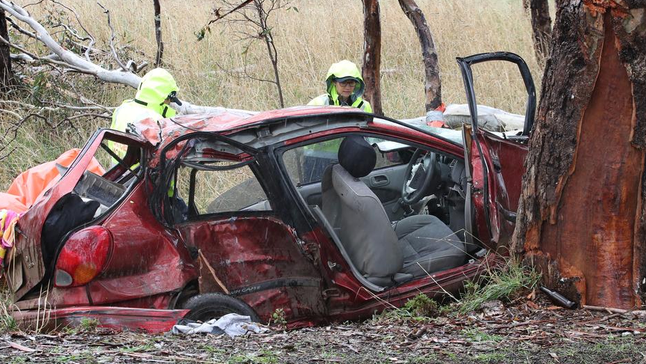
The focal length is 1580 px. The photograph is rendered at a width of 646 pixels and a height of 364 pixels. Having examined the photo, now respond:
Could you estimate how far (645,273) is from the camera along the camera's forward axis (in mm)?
9116

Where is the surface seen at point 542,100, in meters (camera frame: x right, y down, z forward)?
(1.29, -0.48, 9.29)

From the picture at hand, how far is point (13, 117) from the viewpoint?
20966mm

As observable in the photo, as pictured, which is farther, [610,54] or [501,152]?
[501,152]

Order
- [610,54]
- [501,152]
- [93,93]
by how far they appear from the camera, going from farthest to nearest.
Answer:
[93,93], [501,152], [610,54]

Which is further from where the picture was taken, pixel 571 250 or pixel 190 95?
pixel 190 95

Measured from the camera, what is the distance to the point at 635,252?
897cm

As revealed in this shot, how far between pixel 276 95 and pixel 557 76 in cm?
1507

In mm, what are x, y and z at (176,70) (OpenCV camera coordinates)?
(-2310, -1756, 25001)

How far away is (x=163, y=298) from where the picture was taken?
901cm

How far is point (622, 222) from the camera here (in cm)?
894

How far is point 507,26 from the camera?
27.9 meters

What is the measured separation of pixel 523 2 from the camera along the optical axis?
2840 centimetres

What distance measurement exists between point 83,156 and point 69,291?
2.67 feet

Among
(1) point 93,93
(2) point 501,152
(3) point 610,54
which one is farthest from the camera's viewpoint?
(1) point 93,93

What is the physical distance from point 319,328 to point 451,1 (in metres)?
21.0

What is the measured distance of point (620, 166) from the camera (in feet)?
29.0

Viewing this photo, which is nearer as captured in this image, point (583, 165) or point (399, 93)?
point (583, 165)

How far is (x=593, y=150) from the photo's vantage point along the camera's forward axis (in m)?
8.91

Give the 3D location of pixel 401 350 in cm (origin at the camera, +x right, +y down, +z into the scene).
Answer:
(39, 84, 789)

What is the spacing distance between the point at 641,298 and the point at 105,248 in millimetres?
3059

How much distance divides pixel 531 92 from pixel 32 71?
507 inches

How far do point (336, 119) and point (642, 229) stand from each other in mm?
1963
